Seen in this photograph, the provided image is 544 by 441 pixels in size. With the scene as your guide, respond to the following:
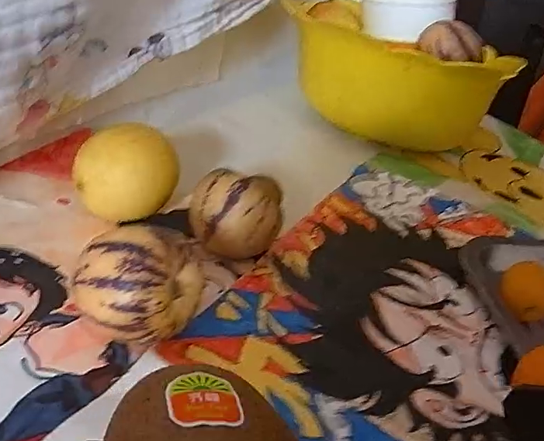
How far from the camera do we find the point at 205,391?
130 millimetres

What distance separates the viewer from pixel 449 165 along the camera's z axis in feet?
1.656

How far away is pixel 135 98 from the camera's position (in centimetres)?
40.8

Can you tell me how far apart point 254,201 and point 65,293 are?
0.339 feet

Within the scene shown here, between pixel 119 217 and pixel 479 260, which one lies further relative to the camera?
pixel 479 260

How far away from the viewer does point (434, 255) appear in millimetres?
357

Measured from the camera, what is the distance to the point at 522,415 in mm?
178

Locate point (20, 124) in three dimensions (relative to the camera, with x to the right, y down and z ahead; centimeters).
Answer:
(-13.2, -5.5, 28.5)

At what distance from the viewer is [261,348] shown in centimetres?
25.1

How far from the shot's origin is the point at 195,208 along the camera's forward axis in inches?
11.75

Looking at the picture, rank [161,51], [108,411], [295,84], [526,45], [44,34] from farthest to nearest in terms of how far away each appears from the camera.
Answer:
[526,45]
[295,84]
[161,51]
[44,34]
[108,411]

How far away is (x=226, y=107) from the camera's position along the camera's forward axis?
49.7cm

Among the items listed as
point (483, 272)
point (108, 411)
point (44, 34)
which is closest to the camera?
point (108, 411)

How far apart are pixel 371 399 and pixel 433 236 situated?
6.67 inches

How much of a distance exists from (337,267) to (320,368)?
8.3cm

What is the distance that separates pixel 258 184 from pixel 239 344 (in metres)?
0.088

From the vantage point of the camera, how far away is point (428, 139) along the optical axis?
477mm

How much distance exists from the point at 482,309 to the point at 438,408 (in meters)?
0.093

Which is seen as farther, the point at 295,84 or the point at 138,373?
the point at 295,84

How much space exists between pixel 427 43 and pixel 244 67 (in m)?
0.184

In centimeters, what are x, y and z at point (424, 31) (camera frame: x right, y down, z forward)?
(12.1, -15.0, 42.4)

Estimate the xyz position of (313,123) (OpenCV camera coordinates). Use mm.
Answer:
(38, -86, 504)

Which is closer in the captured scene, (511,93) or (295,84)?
(295,84)
